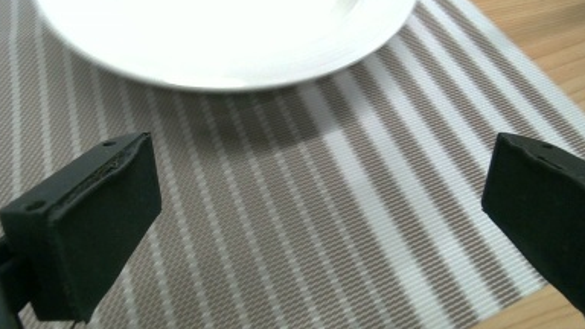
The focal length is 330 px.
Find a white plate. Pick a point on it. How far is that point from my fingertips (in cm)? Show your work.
Where the fingertips would meet: pixel (330, 166), depth ≈ 11.2 cm
White plate: pixel (229, 17), depth ≈ 19.9 cm
Ahead = object depth − fingertip depth = 19.9 − 11.2 = 8.7 cm
Right of the fingertips ≈ -5.3 cm
Down from the fingertips ≈ -8.5 cm
Distance = √(ahead² + right² + down²) = √(8.7² + (-5.3)² + (-8.5)²) = 13.3 cm
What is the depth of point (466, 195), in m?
0.158
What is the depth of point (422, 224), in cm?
14.9
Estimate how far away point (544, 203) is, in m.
0.068
